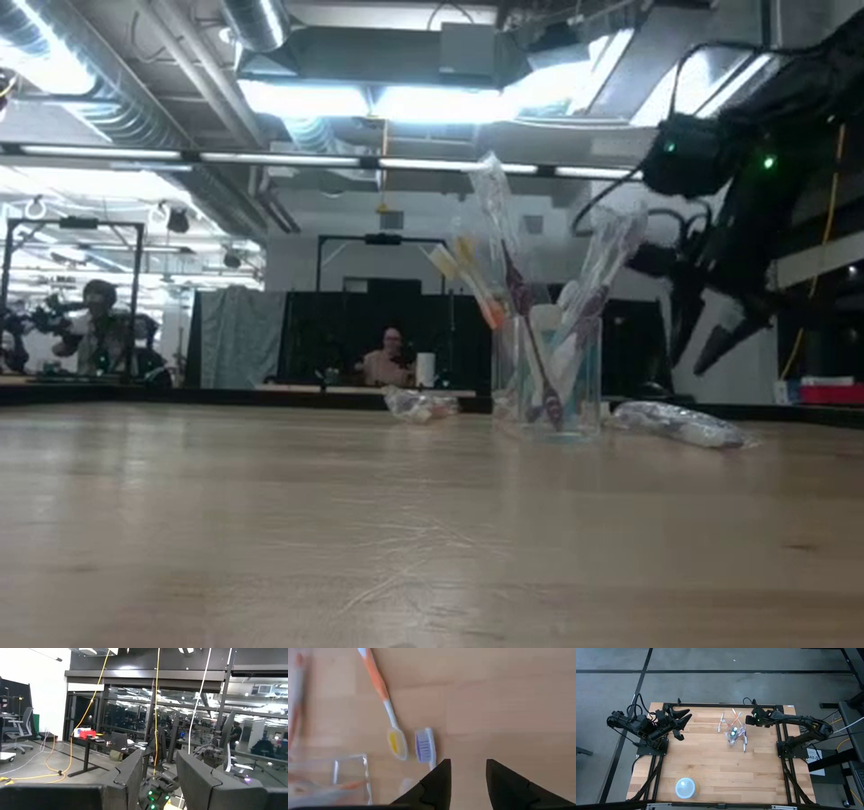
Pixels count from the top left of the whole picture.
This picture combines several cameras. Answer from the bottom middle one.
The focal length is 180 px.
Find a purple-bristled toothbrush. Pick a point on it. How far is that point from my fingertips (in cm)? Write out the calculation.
Where the fingertips would meet: at (471, 767), depth ≈ 10.9 cm
Purple-bristled toothbrush: at (425, 744), depth ≈ 17.4 cm
Forward = object depth − fingertip depth = 17.4 − 10.9 = 6.5 cm
Right of the fingertips ≈ -3.8 cm
Down from the fingertips ≈ -1.0 cm
Straight-line distance = √(forward² + right² + down²) = √(6.5² + (-3.8)² + (-1.0)²) = 7.6 cm
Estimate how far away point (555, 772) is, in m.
0.142
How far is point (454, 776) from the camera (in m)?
0.168
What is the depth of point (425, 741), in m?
0.174
